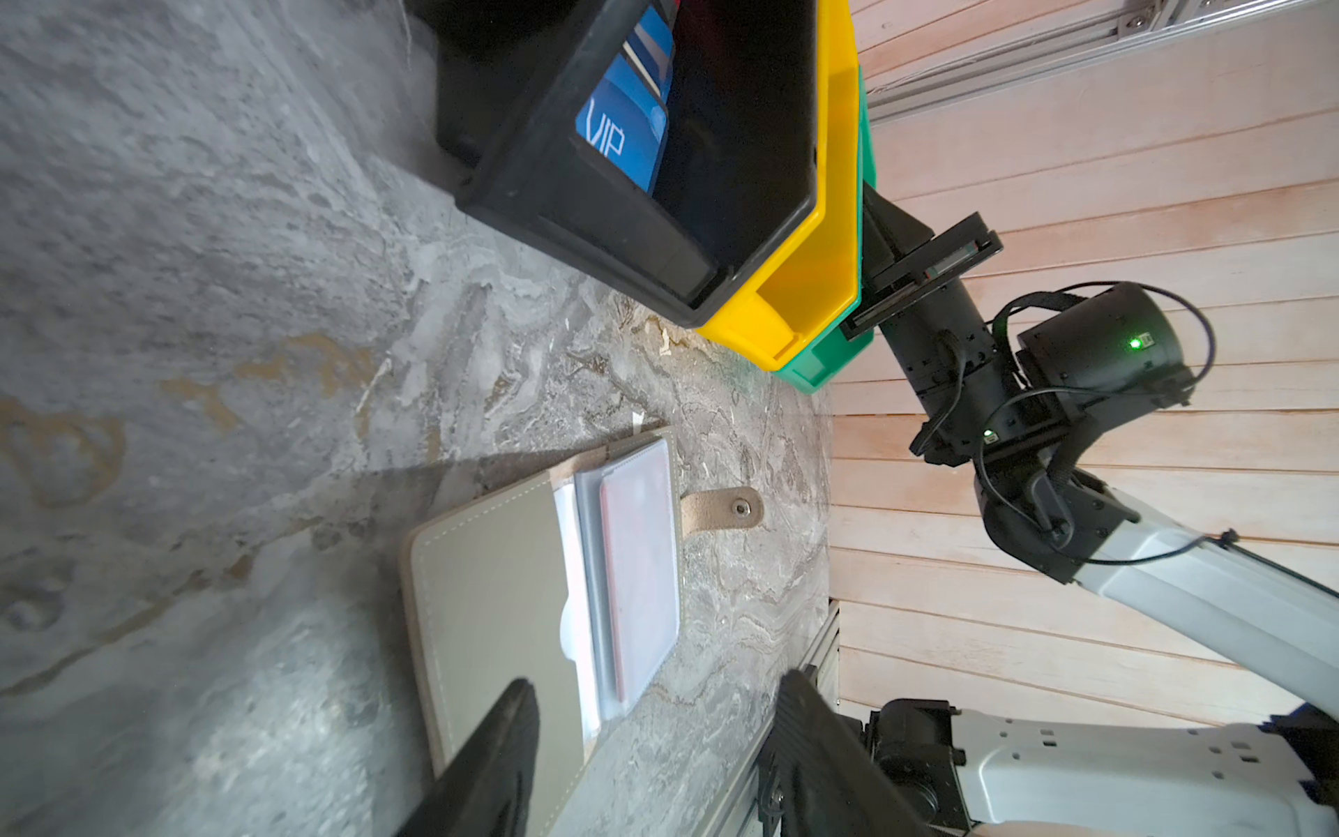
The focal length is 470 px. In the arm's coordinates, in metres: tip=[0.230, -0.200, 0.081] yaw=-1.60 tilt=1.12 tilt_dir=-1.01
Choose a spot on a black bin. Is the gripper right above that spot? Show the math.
Black bin: at (565, 189)
Going straight down, the gripper lands at: (462, 649)
Gap right in the picture ≈ 0.003 m
Gap up in the picture ≈ 0.109 m
Picture right, in the arm's axes = (cos(yaw), sin(yaw)) = (cos(-1.60), sin(-1.60)) = (-0.029, -1.000)
Picture up, in the arm's axes = (-sin(yaw), cos(yaw)) = (1.000, -0.029)
Move = gap right · picture right + gap up · picture up = 0.003 · (-0.029, -1.000) + 0.109 · (1.000, -0.029) = (0.109, -0.006) m
Target = tip + move = (0.230, -0.200) + (0.109, -0.006) = (0.339, -0.206) m
Length of the move = √(0.109² + (-0.006)²) = 0.109 m
Lined up (within 0.02 m)? 0.109 ≥ 0.02, so no
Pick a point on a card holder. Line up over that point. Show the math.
Card holder: at (492, 579)
Going straight down, the gripper lands at: (462, 649)
Gap right in the picture ≈ 0.010 m
Gap up in the picture ≈ 0.015 m
Picture right, in the arm's axes = (cos(yaw), sin(yaw)) = (cos(-1.60), sin(-1.60)) = (-0.029, -1.000)
Picture up, in the arm's axes = (-sin(yaw), cos(yaw)) = (1.000, -0.029)
Move = gap right · picture right + gap up · picture up = 0.010 · (-0.029, -1.000) + 0.015 · (1.000, -0.029) = (0.015, -0.010) m
Target = tip + move = (0.230, -0.200) + (0.015, -0.010) = (0.245, -0.210) m
Length of the move = √(0.015² + (-0.010)²) = 0.018 m
Lined up before moving (within 0.02 m)? 0.018 < 0.02, so yes
